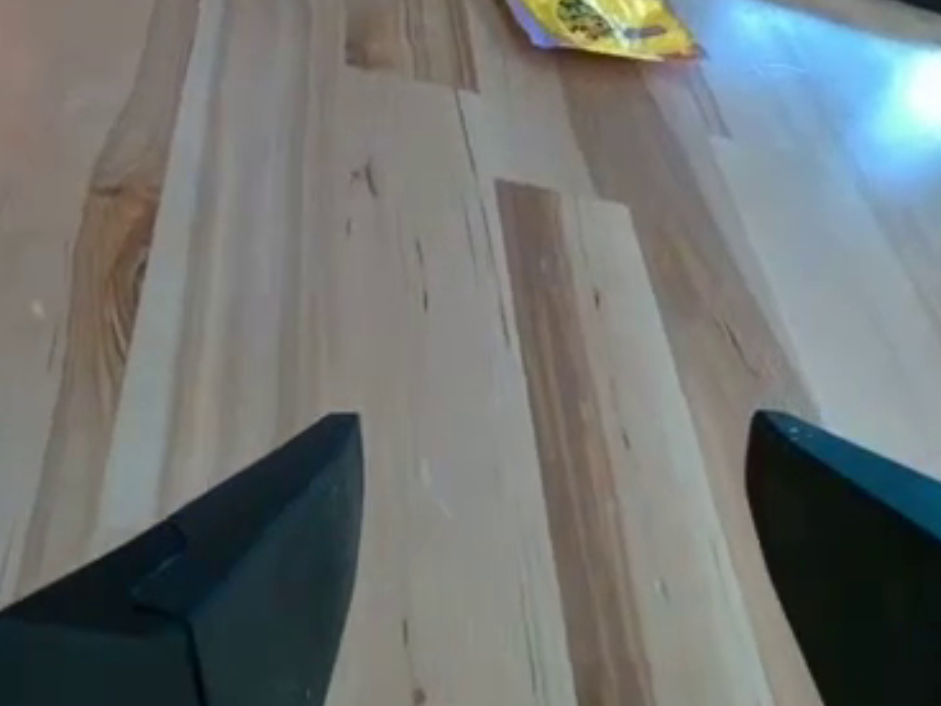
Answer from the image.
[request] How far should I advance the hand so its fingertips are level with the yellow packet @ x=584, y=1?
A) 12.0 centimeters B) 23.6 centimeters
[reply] B
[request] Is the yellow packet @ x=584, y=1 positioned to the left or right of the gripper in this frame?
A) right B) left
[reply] A
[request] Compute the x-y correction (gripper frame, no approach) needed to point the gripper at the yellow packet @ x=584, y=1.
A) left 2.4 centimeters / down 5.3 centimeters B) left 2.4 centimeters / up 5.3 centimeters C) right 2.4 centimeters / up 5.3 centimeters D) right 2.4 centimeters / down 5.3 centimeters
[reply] C
